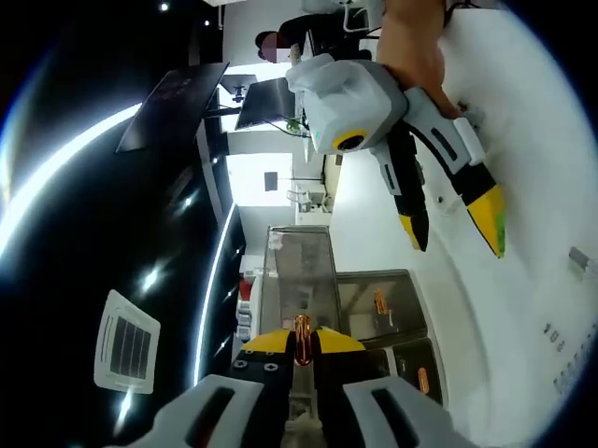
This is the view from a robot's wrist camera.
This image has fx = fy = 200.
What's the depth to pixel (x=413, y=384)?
15 cm

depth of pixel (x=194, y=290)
344 cm

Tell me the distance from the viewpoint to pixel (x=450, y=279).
19 cm

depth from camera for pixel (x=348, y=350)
8 cm

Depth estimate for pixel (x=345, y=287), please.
25 cm

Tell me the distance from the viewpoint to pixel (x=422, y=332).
20 cm

